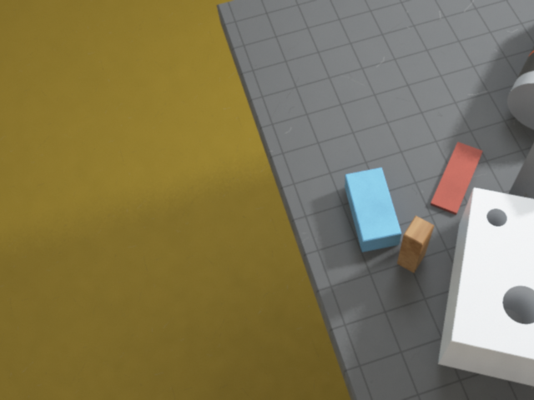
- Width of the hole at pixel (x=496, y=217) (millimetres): 15 mm
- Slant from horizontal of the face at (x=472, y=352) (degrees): 90 deg
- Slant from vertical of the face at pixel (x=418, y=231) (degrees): 90 deg
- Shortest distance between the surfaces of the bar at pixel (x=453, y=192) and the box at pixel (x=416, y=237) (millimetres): 44 mm
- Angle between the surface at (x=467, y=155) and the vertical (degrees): 90 deg
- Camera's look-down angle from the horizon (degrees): 61 deg
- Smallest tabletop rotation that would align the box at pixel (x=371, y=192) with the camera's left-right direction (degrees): 80 deg
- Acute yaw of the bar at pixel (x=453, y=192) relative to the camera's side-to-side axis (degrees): 63 deg
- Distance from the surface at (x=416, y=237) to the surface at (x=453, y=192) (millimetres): 96 mm
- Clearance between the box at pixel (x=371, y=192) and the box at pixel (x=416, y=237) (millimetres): 7 mm
